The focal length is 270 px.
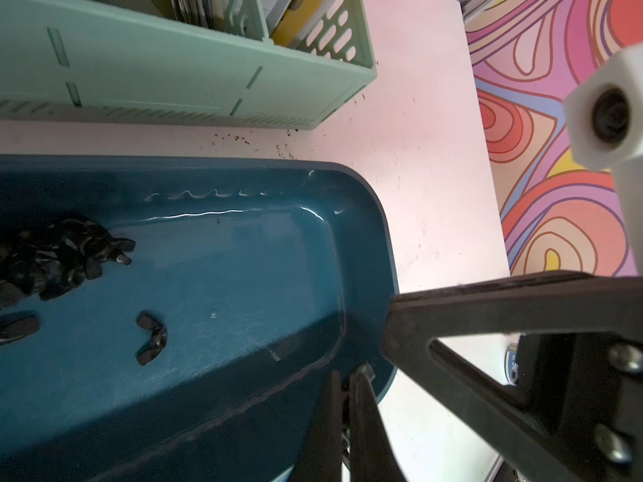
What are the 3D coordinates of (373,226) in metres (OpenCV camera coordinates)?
(0.043, -0.011, 0.217)

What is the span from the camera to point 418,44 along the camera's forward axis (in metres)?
0.37

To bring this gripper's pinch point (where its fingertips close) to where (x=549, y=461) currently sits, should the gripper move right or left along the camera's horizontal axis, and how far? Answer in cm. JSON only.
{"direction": "right", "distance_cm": 5.6}

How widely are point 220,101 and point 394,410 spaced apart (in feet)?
1.02

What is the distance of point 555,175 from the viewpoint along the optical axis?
1.455ft

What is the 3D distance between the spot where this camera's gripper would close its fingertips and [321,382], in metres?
0.14

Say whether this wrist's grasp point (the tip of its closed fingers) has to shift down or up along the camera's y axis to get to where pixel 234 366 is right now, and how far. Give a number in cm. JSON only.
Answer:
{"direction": "down", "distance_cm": 3.5}

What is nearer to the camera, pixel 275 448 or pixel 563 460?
pixel 563 460

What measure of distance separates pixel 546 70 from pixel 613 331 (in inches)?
22.17

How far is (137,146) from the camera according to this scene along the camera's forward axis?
0.597 feet

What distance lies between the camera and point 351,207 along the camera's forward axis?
23.1cm

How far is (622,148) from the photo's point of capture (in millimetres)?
84

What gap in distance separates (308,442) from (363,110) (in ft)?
0.98

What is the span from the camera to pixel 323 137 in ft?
0.86

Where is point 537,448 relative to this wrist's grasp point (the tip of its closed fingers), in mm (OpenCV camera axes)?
(53, 7, -22)

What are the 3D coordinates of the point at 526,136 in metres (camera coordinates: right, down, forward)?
(0.388, -0.184, 0.469)

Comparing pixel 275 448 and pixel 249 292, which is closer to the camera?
pixel 275 448

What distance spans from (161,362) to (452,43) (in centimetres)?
55.3

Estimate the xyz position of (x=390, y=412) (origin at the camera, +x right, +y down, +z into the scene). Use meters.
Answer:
(0.075, 0.171, 0.283)

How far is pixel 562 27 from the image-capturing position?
0.40 meters

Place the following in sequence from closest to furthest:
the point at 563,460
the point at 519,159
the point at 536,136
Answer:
the point at 563,460 → the point at 536,136 → the point at 519,159

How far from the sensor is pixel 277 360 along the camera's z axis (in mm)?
219

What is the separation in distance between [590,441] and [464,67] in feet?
1.75

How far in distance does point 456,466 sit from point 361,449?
396mm

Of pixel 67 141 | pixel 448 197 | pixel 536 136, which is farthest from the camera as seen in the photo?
pixel 536 136

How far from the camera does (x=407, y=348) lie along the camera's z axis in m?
0.09

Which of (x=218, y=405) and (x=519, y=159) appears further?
(x=519, y=159)
